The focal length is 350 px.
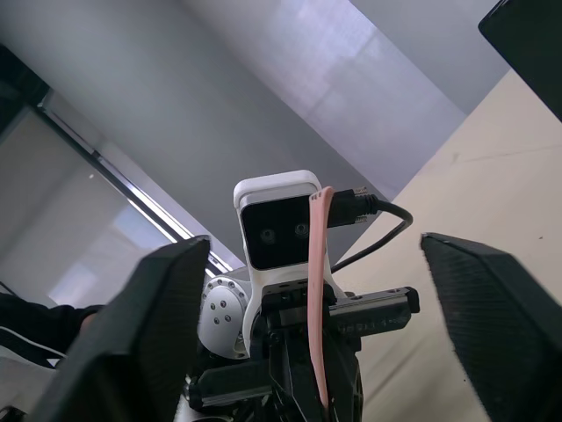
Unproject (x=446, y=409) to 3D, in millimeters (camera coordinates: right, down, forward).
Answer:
(114, 136, 233)

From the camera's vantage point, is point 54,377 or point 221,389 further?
point 221,389

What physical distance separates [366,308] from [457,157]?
0.498 m

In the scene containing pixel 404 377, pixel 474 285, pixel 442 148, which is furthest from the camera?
pixel 442 148

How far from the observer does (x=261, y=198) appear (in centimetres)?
18.0

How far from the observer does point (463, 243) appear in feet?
0.280

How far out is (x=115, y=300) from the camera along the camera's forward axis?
66mm

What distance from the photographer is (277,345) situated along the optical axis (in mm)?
161

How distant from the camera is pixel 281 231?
0.186 m

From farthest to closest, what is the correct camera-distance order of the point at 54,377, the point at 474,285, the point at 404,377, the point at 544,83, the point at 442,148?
1. the point at 442,148
2. the point at 404,377
3. the point at 544,83
4. the point at 474,285
5. the point at 54,377

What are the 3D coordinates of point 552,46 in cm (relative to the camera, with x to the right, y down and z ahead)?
(11.9, -7.1, 14.8)

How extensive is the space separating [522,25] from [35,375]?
1.198 feet

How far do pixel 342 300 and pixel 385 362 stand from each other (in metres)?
0.185

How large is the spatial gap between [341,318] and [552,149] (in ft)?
1.154

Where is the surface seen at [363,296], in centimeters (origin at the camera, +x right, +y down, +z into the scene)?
(4.4, 4.5, 18.0)

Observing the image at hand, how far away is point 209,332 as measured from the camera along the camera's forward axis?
0.897 ft

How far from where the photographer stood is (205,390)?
0.173 metres

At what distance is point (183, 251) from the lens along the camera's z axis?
0.274 feet

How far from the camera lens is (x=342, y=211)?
0.616ft

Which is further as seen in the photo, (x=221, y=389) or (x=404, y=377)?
(x=404, y=377)

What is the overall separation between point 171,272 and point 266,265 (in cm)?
11.9

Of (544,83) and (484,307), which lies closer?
(484,307)
